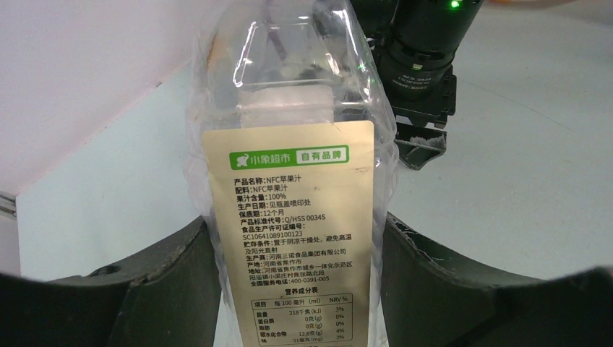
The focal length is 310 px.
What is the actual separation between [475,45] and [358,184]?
428 mm

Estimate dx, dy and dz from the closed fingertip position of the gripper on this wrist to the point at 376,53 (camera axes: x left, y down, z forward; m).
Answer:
(-0.062, -0.123, 0.120)

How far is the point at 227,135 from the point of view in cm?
8.9

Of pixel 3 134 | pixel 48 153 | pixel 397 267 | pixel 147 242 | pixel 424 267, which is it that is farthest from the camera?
pixel 48 153

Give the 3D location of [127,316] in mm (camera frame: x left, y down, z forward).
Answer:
(34, 27, 58)

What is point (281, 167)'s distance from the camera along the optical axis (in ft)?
0.31

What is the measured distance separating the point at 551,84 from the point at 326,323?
1.312ft

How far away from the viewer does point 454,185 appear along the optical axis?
0.34m

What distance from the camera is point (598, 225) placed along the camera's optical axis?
0.28 metres

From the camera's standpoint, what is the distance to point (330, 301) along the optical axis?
0.380ft

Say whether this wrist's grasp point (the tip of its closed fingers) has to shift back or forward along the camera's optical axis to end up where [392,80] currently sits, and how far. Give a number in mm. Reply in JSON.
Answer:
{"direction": "forward", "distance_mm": 116}

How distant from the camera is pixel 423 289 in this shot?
0.08m

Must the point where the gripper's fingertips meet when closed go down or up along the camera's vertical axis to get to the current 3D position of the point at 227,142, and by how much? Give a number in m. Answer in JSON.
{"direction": "up", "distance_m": 0.027}

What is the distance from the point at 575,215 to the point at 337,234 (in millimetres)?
304

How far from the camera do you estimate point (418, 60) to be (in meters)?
0.24

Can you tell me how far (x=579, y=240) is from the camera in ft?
0.91

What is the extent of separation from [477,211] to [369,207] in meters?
0.27

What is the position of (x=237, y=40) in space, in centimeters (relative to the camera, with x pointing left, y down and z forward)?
(2.3, -4.4, 10.2)

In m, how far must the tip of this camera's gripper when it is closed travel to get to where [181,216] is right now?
0.34

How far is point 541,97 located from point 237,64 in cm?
39.1

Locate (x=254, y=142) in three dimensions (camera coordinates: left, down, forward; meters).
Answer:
(0.016, -0.009, 0.090)

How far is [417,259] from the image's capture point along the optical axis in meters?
0.08

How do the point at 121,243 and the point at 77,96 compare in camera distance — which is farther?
the point at 77,96

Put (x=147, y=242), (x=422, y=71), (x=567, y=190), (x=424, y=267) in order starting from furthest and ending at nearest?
(x=147, y=242) > (x=567, y=190) > (x=422, y=71) > (x=424, y=267)

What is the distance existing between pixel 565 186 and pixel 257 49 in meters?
0.34

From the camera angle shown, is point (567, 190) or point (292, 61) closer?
point (292, 61)

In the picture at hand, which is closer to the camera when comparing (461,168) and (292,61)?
(292,61)
